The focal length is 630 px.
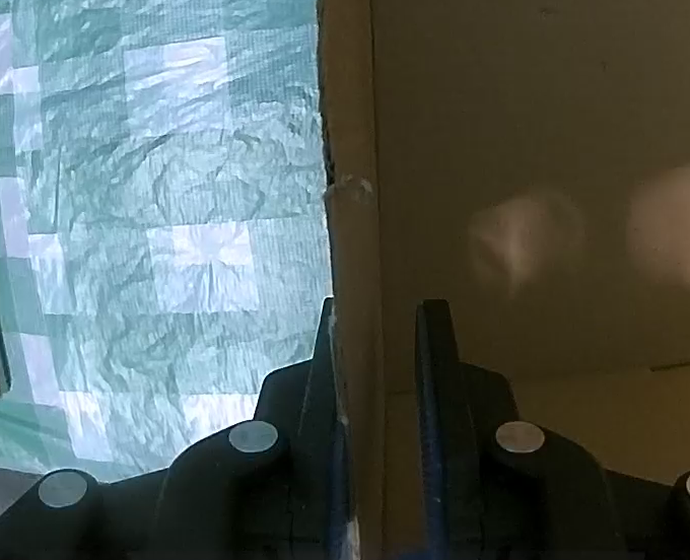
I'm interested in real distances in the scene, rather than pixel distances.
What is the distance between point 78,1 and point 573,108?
0.166 meters

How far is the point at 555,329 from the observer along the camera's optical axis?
0.195 m

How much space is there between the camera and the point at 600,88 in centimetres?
17.4

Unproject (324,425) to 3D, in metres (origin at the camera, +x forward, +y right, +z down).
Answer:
(0.089, -0.003, 0.021)

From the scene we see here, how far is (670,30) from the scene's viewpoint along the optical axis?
0.548ft

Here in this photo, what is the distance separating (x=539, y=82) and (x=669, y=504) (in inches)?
5.46

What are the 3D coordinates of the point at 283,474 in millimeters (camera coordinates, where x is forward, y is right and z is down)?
(82, -8, 27)

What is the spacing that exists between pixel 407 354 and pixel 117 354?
3.97 inches

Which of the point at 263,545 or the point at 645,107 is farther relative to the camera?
the point at 645,107

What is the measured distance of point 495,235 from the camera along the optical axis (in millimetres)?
188

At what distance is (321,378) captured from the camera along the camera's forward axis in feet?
0.322

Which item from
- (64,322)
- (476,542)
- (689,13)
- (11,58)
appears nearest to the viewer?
(476,542)

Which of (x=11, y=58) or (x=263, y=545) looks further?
(x=11, y=58)

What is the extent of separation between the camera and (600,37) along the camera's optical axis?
0.170m

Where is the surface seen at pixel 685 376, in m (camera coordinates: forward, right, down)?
(0.187, 0.113, 0.037)

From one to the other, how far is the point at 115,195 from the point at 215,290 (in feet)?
0.150

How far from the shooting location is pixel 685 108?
173mm

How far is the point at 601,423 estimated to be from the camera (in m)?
0.167

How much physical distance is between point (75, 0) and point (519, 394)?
0.194 metres

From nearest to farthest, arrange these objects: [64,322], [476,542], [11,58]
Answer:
[476,542]
[11,58]
[64,322]

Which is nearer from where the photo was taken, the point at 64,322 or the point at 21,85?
the point at 21,85

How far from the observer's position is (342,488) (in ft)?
0.274

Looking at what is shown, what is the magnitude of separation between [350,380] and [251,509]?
2.5 centimetres
